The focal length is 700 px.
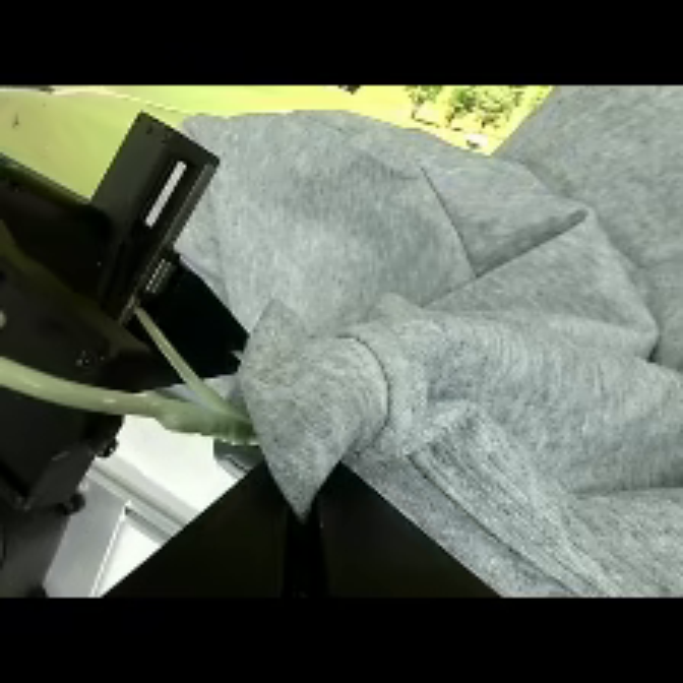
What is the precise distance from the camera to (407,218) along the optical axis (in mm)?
388

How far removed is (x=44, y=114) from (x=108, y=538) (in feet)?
1.111

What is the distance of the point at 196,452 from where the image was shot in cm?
53.2

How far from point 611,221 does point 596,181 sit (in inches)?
0.92

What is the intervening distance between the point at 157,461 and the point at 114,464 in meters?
0.040

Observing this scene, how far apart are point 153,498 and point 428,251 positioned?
297 millimetres

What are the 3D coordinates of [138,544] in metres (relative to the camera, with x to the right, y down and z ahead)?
(-0.126, 0.133, 0.562)

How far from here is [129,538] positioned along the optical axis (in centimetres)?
56.4

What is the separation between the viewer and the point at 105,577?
1.909 feet

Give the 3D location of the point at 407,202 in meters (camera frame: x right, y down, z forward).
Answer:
(0.062, -0.098, 0.387)

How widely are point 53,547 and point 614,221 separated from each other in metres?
0.485

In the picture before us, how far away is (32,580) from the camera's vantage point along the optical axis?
0.583 m

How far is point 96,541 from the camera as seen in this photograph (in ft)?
1.892

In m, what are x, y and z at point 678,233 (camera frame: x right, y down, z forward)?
(0.201, -0.077, 0.368)

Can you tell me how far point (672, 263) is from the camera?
36.6cm

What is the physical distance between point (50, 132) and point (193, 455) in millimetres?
274

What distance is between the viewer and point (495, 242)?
377 millimetres

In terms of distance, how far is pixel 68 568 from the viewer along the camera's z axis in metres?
0.595
